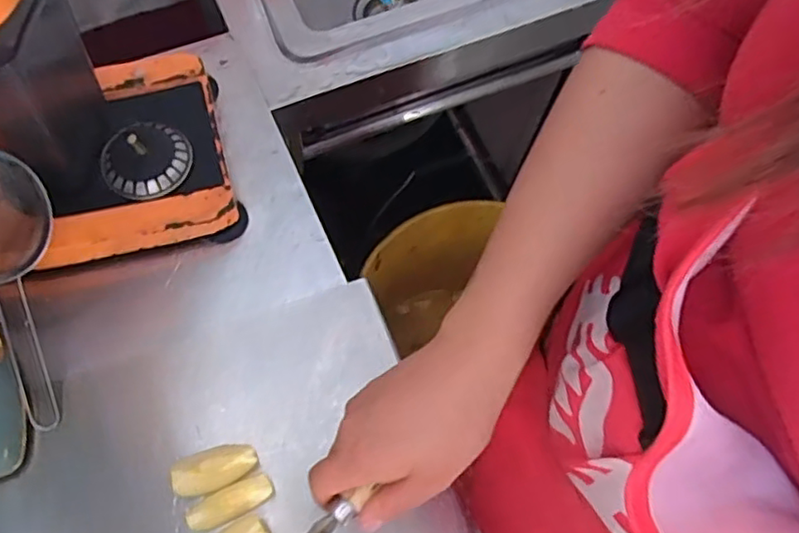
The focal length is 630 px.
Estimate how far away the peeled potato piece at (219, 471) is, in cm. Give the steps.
Edges: (171, 486), (257, 454)
Actual size ≈ 6.6 cm
Apparent size = sqrt((257 - 171)^2 + (486 - 454)^2) = 92 px
Distance from the camera = focal length * actual size / apparent size = 630 * 6.6 / 92 = 45.2 cm
